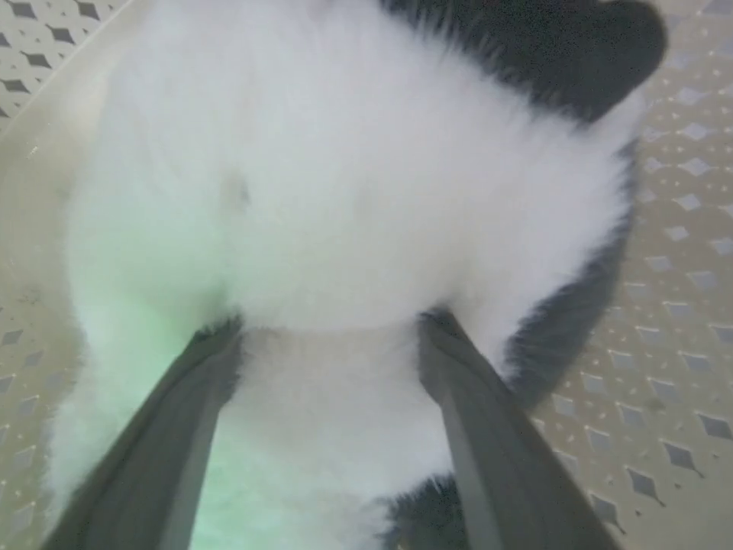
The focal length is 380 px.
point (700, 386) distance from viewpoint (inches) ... 4
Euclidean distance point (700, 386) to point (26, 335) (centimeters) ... 24
